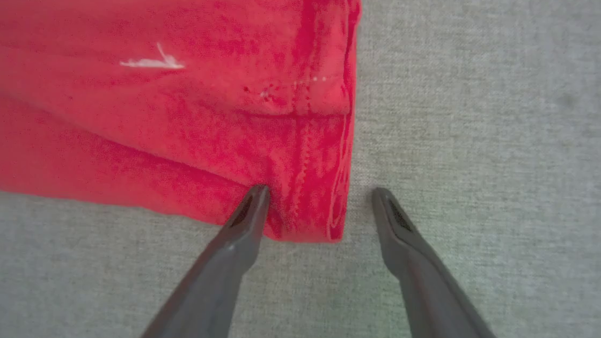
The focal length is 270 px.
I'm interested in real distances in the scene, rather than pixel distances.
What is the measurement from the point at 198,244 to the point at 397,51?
10.6 cm

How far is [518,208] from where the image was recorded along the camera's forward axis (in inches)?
3.56

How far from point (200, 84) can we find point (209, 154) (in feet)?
0.086

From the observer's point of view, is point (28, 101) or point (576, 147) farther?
point (28, 101)

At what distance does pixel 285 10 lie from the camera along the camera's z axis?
10.0 centimetres

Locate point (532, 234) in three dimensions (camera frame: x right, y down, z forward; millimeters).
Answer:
(83, 23, 90)

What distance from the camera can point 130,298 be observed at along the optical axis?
10.9 centimetres

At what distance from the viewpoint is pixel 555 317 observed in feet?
0.291

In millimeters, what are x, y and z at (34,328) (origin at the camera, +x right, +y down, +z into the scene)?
(-120, 72, 116)

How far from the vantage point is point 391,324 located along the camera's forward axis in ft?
0.312

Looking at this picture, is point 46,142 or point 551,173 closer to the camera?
point 551,173

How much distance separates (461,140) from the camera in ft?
0.306

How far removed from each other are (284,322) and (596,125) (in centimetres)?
13.6

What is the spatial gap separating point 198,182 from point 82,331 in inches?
3.32

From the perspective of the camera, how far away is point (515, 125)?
91 mm

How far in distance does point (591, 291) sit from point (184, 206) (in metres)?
0.155

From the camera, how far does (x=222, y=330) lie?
0.066 m

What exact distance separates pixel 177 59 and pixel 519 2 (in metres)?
0.132

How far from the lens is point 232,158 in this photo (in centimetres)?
10.2

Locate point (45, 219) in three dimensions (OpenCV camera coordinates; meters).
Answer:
(-0.110, 0.022, 0.114)
